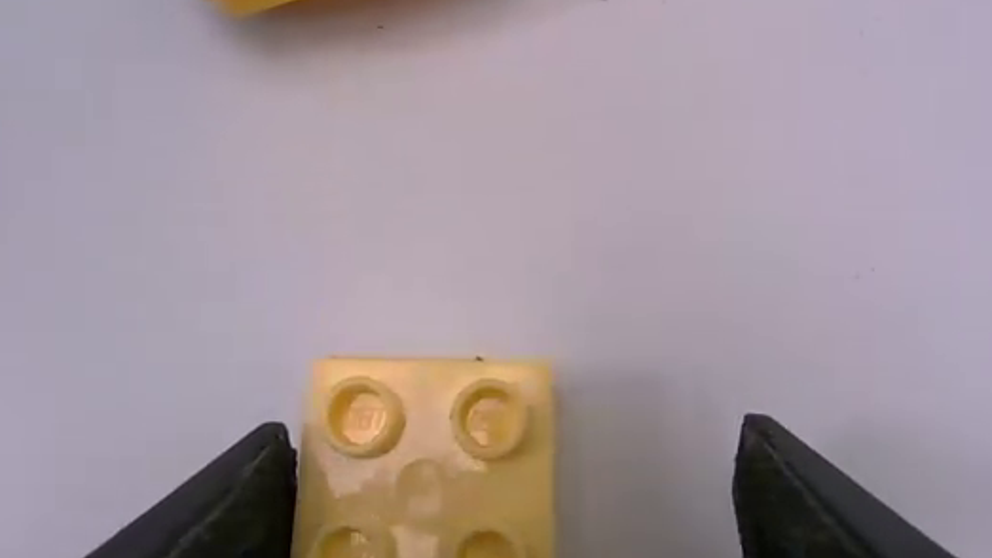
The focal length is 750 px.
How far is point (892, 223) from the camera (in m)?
0.122
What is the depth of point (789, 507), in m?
0.076
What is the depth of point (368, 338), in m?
0.118
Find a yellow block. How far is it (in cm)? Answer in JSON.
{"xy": [423, 513], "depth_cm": 8.8}
